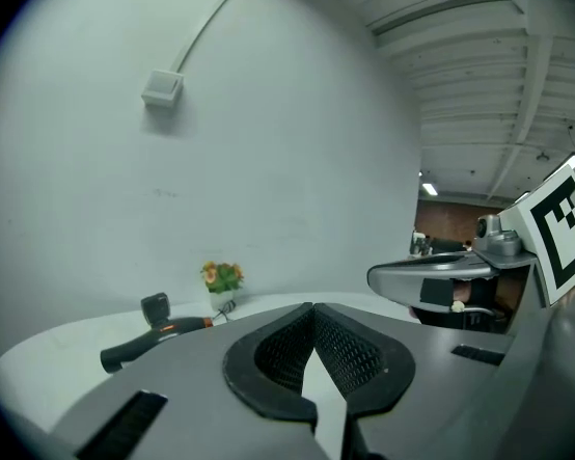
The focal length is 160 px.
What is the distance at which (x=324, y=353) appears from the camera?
8.8cm

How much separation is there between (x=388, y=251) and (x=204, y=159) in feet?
3.977

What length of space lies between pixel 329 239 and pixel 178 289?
57.5 cm

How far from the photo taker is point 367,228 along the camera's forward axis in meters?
0.813

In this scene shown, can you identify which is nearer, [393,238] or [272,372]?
[272,372]

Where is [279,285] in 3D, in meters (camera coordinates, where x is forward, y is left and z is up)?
(0.566, 0.031, -0.203)

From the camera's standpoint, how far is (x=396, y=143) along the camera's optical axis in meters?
0.879

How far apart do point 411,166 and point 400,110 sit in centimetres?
48.9

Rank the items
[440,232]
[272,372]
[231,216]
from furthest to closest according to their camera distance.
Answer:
[440,232] → [231,216] → [272,372]

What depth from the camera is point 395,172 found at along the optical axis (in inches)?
35.99

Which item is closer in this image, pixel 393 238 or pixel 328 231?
pixel 328 231

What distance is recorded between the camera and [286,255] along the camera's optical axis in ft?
1.847

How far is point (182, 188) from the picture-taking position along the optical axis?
368 millimetres

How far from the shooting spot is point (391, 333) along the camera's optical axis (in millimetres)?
59

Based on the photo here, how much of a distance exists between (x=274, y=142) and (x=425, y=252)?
3493mm

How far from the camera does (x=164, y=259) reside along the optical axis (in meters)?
0.370

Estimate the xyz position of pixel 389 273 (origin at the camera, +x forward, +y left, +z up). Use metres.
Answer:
(0.103, -0.077, -0.034)
